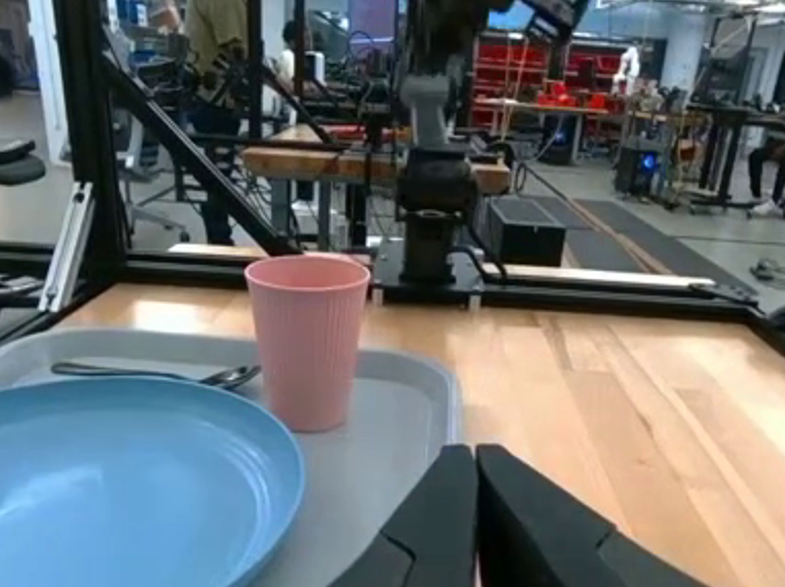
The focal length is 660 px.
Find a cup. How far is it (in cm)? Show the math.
Location: (311, 374)
Edge pixels: (307, 255), (307, 429)
Size in pixels = 429 - 255 = 174 px
Actual size ≈ 12.3 cm
Distance = focal length × actual size / size in pixels = 660 × 12.3 / 174 = 46.7 cm
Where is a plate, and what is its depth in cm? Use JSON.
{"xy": [64, 499], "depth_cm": 36.1}
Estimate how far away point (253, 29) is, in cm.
204.9
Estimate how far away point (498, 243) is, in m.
2.88
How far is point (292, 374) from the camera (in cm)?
43.7
